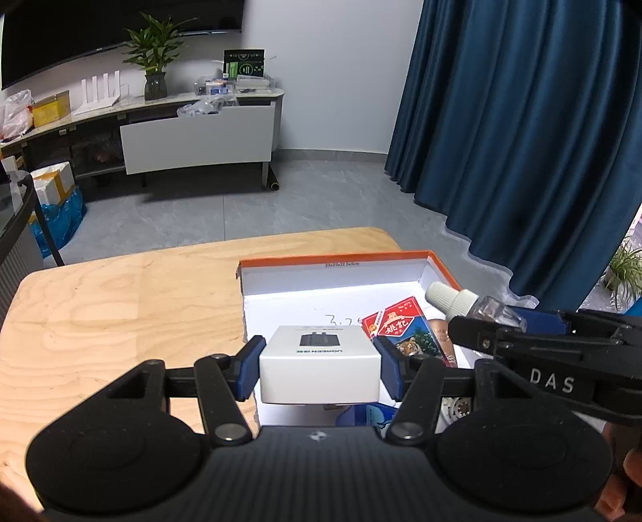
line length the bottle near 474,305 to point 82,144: 148.2 centimeters
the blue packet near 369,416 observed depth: 20.6 centimeters
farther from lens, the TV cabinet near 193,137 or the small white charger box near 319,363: the TV cabinet
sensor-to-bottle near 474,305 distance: 17.0 centimeters
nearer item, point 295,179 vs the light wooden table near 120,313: the light wooden table near 120,313
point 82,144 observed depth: 90.6 centimeters
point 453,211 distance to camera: 124.3 centimeters
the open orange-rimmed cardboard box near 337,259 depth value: 32.1 centimeters
